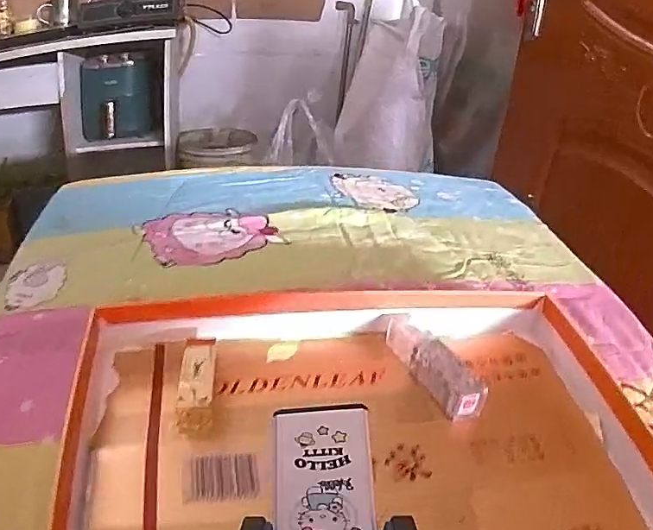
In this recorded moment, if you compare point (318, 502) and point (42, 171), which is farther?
point (42, 171)

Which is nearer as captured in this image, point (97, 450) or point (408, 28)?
point (97, 450)

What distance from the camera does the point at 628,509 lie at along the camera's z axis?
0.23 m

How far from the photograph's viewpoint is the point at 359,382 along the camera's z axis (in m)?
0.30

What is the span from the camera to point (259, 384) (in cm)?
29.1

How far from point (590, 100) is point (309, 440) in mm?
876

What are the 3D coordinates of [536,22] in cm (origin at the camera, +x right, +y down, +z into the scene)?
(39.9, -50.4, 91.6)

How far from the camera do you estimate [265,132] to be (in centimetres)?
205.1

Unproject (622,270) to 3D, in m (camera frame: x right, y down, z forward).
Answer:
(0.459, -0.014, 0.742)

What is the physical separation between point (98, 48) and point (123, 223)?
1282mm

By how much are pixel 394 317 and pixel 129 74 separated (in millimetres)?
1520

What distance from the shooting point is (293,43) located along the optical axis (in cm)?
193.0

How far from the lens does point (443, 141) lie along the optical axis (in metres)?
1.65

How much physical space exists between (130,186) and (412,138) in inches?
40.17

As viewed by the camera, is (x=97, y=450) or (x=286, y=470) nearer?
(x=286, y=470)

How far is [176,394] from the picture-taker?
10.85 inches

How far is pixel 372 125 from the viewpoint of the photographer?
1.46m
